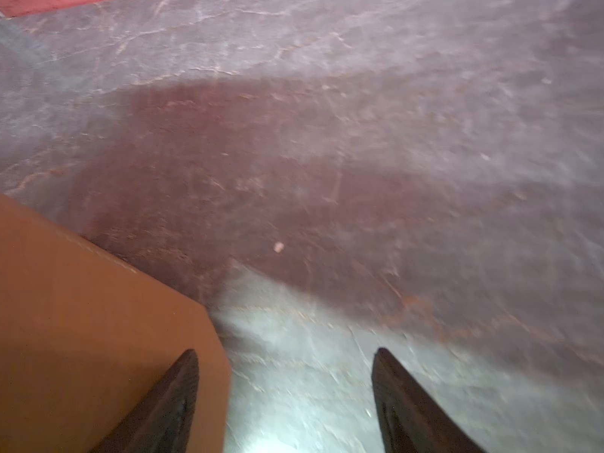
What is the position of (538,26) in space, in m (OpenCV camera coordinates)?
(0.165, -0.131, 0.189)

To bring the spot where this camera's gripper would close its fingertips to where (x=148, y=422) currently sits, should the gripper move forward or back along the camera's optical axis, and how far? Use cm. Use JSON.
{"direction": "back", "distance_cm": 3.4}

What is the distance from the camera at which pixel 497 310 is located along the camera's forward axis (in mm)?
156

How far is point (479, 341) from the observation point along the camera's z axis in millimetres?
155

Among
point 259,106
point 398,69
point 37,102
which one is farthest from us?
point 37,102

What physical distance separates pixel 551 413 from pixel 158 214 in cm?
29.2

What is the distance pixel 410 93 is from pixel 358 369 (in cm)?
18.9

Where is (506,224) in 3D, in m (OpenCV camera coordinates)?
(0.123, -0.001, 0.165)

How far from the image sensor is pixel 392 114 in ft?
0.653

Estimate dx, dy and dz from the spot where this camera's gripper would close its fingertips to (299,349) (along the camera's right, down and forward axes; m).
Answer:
(0.006, 0.030, 0.079)

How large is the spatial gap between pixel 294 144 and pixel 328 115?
0.116ft

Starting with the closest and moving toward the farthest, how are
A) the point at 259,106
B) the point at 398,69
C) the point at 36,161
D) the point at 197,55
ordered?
the point at 398,69
the point at 259,106
the point at 197,55
the point at 36,161

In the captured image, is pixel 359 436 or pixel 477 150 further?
pixel 477 150

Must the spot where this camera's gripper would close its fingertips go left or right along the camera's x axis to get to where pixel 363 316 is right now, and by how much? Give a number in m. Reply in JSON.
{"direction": "right", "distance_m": 0.048}

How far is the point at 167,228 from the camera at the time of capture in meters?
0.223

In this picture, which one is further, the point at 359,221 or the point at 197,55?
the point at 197,55

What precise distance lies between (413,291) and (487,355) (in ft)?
0.152

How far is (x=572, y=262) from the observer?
15.4 cm

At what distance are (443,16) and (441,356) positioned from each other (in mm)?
235

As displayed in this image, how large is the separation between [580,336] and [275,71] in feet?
0.889

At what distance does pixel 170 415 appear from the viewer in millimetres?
72

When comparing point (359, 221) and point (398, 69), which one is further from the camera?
point (398, 69)

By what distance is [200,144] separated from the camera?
0.777 ft

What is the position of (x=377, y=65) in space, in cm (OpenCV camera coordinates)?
(6.1, -12.4, 21.2)

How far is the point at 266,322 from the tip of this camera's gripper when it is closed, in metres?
0.091

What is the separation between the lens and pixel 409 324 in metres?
0.164

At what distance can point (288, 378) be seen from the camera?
172 mm
